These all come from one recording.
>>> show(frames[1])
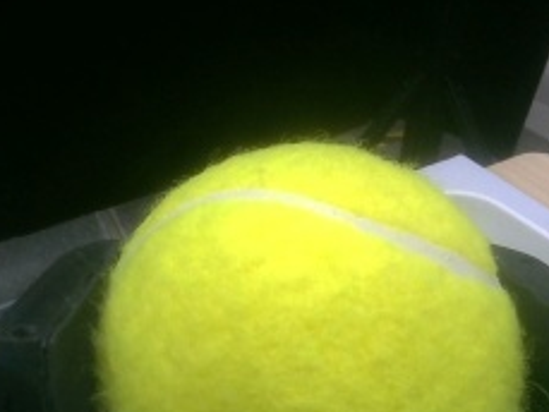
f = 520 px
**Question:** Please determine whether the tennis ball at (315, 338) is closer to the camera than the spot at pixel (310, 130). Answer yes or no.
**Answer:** Yes.

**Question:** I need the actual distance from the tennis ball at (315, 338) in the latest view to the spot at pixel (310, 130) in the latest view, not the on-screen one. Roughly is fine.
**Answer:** 133 cm.

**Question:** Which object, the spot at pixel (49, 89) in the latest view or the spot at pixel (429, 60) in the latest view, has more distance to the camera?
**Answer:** The spot at pixel (429, 60) in the latest view.

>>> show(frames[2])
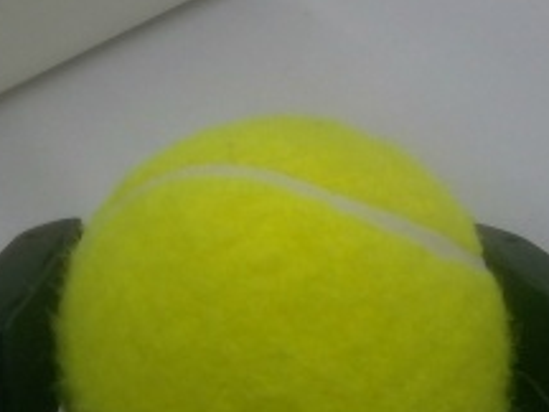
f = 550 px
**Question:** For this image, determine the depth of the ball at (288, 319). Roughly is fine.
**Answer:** 6 cm.

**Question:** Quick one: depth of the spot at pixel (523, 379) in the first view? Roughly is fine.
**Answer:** 8 cm.

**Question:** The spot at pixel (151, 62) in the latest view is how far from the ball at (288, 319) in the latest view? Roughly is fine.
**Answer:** 15 cm.

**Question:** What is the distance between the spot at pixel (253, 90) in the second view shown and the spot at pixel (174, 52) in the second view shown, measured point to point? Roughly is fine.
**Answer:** 3 cm.

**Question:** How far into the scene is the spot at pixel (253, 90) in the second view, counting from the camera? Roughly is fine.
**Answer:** 18 cm.

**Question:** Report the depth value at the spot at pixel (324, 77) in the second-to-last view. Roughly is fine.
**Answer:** 129 cm.

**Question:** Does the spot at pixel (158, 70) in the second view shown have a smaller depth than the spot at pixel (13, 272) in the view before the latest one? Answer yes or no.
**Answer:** Yes.

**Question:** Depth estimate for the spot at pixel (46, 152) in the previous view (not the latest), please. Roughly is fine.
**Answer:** 107 cm.

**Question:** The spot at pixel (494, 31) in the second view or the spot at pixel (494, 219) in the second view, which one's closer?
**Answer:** The spot at pixel (494, 219) in the second view.

